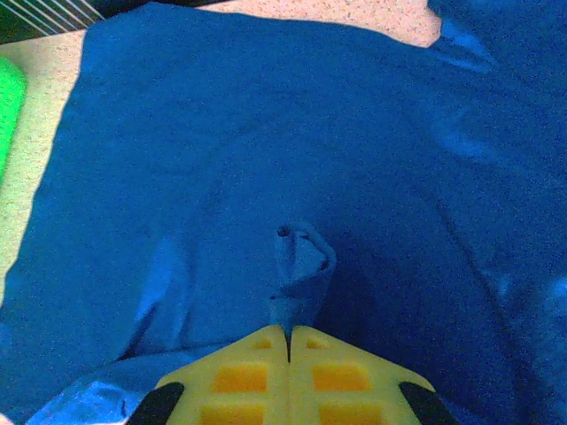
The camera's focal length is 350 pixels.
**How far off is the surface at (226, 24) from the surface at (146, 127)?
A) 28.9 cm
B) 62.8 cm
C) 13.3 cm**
C

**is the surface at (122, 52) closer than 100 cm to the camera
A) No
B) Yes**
B

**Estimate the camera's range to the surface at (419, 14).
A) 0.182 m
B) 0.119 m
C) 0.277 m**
C

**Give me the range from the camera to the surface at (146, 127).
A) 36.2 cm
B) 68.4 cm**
A

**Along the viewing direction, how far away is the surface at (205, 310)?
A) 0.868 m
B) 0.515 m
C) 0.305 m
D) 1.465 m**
C

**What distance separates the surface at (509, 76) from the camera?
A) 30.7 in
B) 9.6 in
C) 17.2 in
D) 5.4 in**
B

